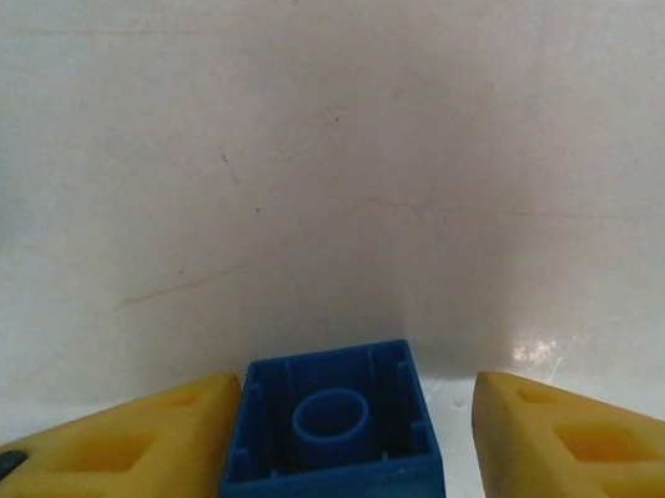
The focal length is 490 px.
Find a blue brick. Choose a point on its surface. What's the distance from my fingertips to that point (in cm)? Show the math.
Where the fingertips would meet: pixel (356, 397), depth ~ 9.4 cm
Blue brick: pixel (349, 452), depth ~ 7.6 cm
Ahead = object depth - fingertip depth = 7.6 - 9.4 = -1.8 cm
Right of the fingertips ~ -0.1 cm
Down from the fingertips ~ 0.2 cm
Total distance = sqrt(ahead**2 + right**2 + down**2) = sqrt((-1.8)**2 + (-0.1)**2 + 0.2**2) = 1.8 cm
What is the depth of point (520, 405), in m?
0.075
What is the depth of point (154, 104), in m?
0.082
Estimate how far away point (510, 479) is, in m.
0.074
